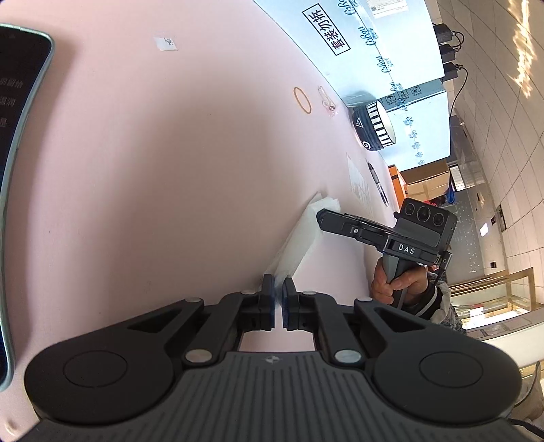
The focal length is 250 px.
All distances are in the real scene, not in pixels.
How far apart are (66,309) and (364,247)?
1.267 feet

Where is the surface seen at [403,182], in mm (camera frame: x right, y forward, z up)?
(641, 1120, 191)

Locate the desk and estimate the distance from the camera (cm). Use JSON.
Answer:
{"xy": [170, 153], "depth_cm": 13.2}

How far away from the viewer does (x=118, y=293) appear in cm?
9.2

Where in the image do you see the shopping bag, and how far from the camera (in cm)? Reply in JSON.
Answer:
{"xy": [299, 238], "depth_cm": 21.3}

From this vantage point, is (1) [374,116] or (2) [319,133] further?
(1) [374,116]

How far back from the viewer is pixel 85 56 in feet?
0.292

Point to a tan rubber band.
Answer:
(302, 99)

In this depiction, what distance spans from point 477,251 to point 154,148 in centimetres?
582.5

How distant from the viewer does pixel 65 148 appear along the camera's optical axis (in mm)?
81

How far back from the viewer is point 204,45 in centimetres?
17.9

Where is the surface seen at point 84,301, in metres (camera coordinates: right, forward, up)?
(-0.075, 0.078, -0.032)

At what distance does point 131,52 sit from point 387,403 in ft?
0.653

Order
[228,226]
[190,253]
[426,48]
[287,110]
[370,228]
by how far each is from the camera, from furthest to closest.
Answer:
1. [426,48]
2. [287,110]
3. [370,228]
4. [228,226]
5. [190,253]

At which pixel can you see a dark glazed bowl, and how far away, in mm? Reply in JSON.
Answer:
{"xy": [374, 128], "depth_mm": 511}

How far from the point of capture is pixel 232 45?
0.215m

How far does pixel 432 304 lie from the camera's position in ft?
1.066

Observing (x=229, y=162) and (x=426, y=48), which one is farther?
(x=426, y=48)

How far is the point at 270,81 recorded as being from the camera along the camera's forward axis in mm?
261

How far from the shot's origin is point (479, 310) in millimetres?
3370

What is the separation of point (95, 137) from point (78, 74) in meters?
0.041
